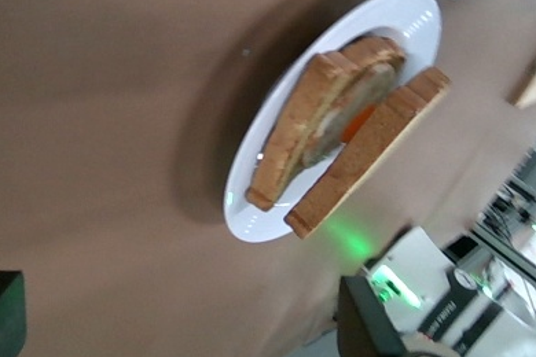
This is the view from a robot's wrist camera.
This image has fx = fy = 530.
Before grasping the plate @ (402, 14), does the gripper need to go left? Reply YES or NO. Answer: NO
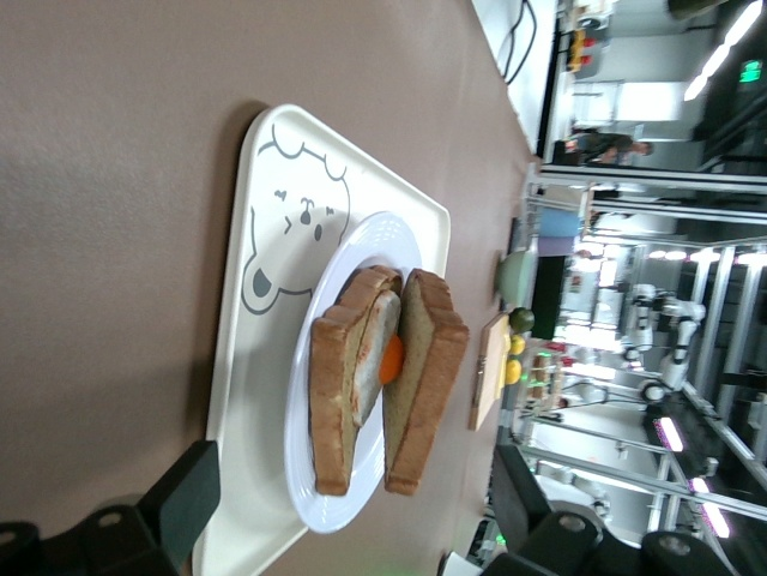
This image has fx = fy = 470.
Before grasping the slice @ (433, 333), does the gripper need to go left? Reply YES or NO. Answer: NO
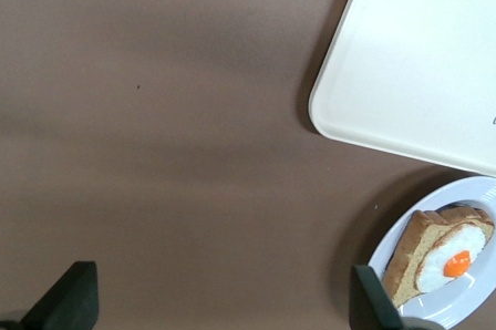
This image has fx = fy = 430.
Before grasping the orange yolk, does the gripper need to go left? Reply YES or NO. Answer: NO
